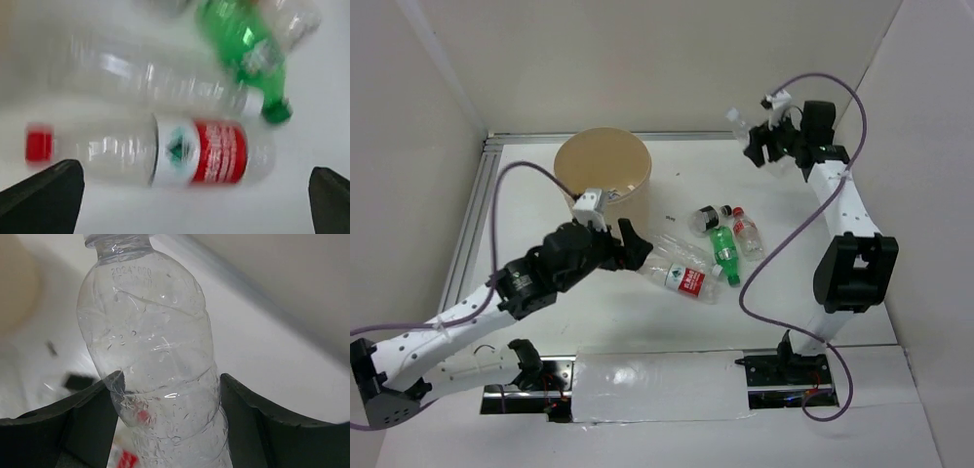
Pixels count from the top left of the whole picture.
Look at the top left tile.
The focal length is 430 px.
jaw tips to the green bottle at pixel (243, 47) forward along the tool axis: 26.0 centimetres
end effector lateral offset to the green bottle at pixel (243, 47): right 3.8 centimetres
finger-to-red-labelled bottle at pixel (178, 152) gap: 21.3 centimetres
